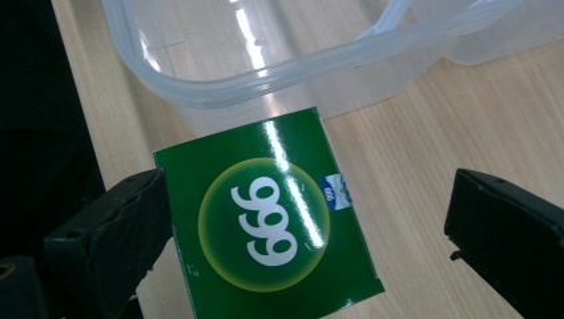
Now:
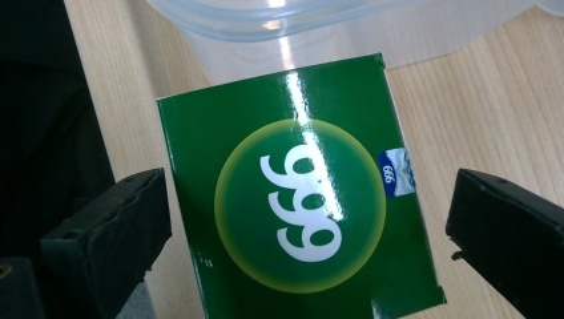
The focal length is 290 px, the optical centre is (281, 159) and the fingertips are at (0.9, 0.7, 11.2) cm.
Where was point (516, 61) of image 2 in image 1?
[444, 100]
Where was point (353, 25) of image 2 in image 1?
[309, 84]
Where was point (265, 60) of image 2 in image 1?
[236, 117]
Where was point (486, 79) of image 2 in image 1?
[422, 115]
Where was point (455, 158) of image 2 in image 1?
[406, 182]
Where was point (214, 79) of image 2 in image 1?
[198, 133]
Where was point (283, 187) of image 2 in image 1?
[249, 209]
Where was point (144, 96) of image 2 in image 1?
[140, 150]
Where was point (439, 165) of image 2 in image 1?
[393, 189]
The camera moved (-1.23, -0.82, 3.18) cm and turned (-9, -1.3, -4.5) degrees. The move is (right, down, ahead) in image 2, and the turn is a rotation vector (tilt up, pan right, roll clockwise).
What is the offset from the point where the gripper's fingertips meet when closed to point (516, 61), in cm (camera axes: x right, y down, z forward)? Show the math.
In image 1: (444, 100)
Lens distortion: small
Without the rotation = (444, 100) rotated by (9, 1.3, 4.5) degrees = (466, 64)
Parallax in x = 466 - 516 = -50 px
Pixels from centre = 466 - 281 = 185 px
Depth = (focal length * move right - pixels from centre * move ahead) / parallax = (290 * (-1.23) - 185 * 3.18) / (-50) = (-356.7 - 588.3) / (-50) = -945 / (-50) = 18.9 cm
Right of the camera: about 15.5 cm
Down from the camera: about -6.4 cm
From the fingertips = (right, down, depth) - fingertips = (15.5, -6.4, 18.9) - (0.9, 0.7, 11.2) = (14.6, -7.1, 7.7) cm
Between the fingers? no
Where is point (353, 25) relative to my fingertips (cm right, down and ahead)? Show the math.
In image 1: (309, 84)
Lens distortion: small
Without the rotation = (309, 84) rotated by (9, 1.3, 4.5) degrees = (325, 36)
Parallax in x = 325 - 353 = -28 px
Pixels from centre = 325 - 281 = 44 px
Depth = (focal length * move right - pixels from centre * move ahead) / parallax = (290 * (-1.23) - 44 * 3.18) / (-28) = (-356.7 - 139.92) / (-28) = -496.62 / (-28) = 17.7 cm
Right of the camera = (x - centre x) * depth / focal length = (353 - 281) * 17.7 / 290 = 4.4 cm
Down from the camera = (y - centre y) * depth / focal length = (25 - 159) * 17.7 / 290 = -8.2 cm
From the fingertips = (right, down, depth) - fingertips = (4.4, -8.2, 17.7) - (0.9, 0.7, 11.2) = (3.5, -8.9, 6.5) cm
Between the fingers? no
